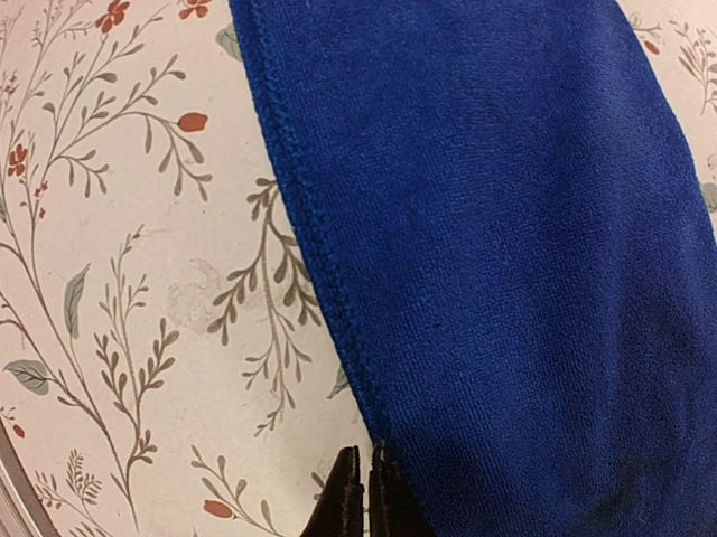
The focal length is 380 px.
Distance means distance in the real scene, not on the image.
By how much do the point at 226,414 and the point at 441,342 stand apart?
69mm

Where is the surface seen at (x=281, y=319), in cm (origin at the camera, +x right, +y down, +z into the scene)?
(-2.3, 1.6, 10.9)

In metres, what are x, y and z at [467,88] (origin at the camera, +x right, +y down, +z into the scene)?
(0.033, -0.055, 0.106)

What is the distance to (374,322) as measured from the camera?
105 mm

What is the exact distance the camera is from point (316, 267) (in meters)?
0.109

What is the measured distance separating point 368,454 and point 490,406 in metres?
0.039

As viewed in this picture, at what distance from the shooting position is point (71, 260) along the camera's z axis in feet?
0.372

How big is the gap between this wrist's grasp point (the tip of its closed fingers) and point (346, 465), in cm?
1.6

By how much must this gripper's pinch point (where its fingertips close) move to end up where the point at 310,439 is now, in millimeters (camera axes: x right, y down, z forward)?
(-16, 0, 14)

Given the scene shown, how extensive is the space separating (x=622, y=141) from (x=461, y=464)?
11.4 cm

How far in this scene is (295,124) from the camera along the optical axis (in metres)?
0.110

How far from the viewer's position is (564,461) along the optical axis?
0.096 metres

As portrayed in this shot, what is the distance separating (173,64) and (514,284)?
138 millimetres

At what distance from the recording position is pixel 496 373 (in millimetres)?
100

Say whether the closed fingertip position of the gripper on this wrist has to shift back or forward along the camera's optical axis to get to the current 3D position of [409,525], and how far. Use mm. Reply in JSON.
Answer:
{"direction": "back", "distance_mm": 35}

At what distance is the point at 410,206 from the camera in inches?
4.14

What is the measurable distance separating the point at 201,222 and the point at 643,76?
0.550 ft

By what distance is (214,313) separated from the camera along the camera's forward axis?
11.0 cm

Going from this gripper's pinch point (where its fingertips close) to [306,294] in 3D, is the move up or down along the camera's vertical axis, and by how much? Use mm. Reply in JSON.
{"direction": "up", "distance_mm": 44}

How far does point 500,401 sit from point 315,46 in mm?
124

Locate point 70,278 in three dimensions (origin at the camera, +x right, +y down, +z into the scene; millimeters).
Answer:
(-107, 4, 113)

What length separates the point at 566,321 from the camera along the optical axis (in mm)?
99
